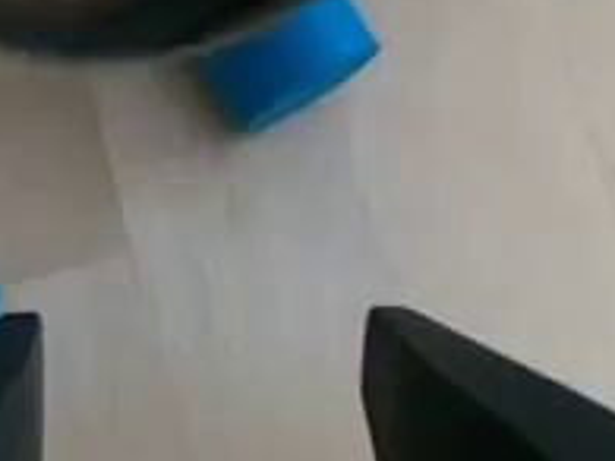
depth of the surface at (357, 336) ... 21 cm
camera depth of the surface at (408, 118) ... 21 cm
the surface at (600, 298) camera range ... 21 cm
